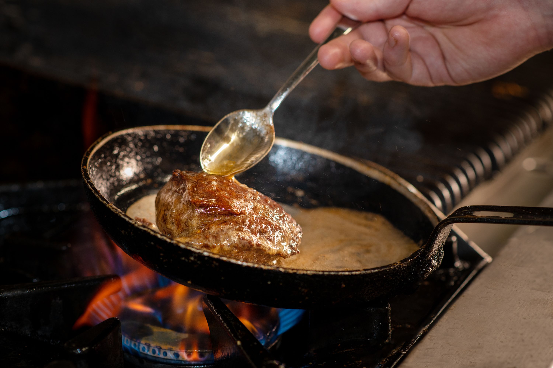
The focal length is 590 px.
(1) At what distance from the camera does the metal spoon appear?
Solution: 0.426 m
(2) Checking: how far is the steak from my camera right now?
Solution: 0.345 m
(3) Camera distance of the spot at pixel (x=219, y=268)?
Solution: 0.304 m
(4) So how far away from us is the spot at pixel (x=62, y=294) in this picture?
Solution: 0.364 m
